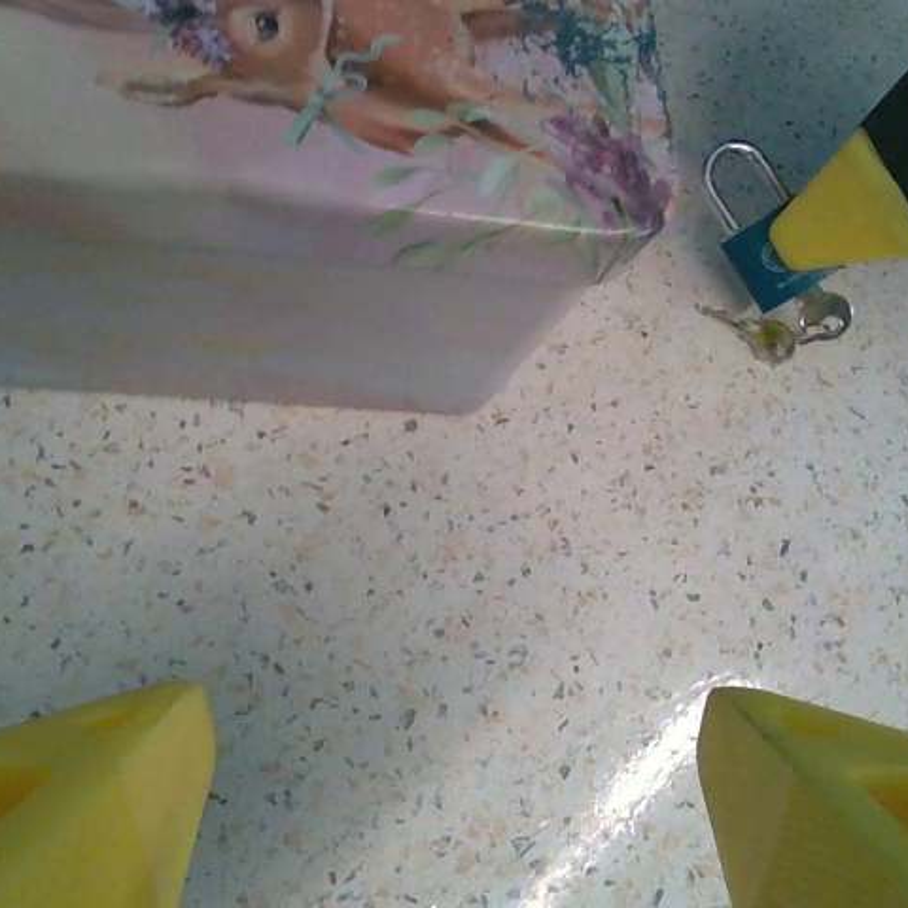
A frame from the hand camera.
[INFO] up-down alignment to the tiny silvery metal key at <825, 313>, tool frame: Up by 1.3 cm.
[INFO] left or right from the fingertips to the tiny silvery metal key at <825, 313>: Right.
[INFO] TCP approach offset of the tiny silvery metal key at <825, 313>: 14.2 cm.
